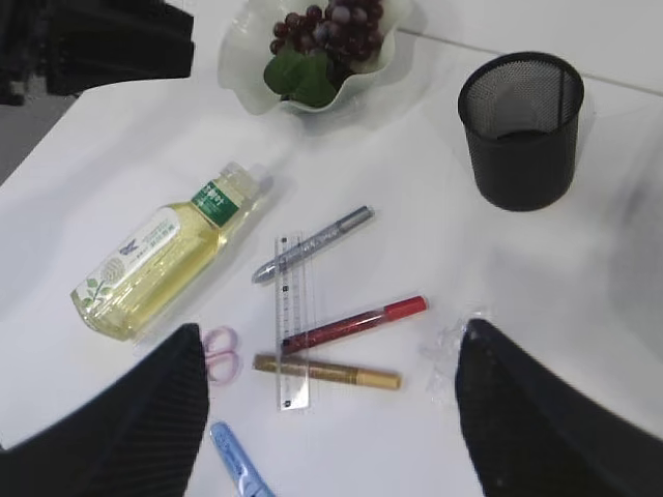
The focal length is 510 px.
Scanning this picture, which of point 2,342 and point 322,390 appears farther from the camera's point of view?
point 2,342

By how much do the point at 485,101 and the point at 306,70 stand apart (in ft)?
0.63

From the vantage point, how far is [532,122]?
439 millimetres

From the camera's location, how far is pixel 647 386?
341mm

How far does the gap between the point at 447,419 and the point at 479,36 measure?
0.38 meters

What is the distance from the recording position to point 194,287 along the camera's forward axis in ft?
1.70

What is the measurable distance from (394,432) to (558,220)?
0.699 ft

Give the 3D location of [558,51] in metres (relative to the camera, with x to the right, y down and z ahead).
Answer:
(0.214, -0.169, 0.487)

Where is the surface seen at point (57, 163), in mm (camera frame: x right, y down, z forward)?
(-381, -90, 707)

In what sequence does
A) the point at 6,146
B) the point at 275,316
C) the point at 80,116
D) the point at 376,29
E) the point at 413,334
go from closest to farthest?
the point at 413,334 < the point at 275,316 < the point at 376,29 < the point at 80,116 < the point at 6,146

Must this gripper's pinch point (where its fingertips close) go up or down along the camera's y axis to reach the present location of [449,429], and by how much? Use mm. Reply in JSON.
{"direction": "down", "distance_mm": 121}

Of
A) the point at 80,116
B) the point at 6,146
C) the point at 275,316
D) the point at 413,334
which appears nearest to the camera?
the point at 413,334

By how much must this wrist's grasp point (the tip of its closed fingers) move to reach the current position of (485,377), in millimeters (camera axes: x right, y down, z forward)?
(31, 4, -19)

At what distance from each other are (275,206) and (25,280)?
1.106ft

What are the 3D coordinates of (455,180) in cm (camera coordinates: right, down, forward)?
(11.1, -4.4, 46.5)

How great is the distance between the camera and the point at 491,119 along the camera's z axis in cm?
43.6

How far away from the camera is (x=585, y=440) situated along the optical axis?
72mm

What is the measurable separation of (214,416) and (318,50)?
1.248ft

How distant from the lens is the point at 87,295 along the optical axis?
47.5 cm

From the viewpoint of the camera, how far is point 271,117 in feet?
1.94

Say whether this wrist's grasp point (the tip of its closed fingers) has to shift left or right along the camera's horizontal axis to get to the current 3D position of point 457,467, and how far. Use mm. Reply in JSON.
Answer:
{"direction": "right", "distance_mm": 88}

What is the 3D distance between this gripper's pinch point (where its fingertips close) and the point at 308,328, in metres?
0.34

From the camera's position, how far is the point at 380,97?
21.40 inches

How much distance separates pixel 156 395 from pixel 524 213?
15.41 inches

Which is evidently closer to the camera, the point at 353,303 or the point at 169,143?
the point at 353,303

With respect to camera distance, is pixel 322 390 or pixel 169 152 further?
pixel 169 152

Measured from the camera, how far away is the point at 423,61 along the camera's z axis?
21.45 inches
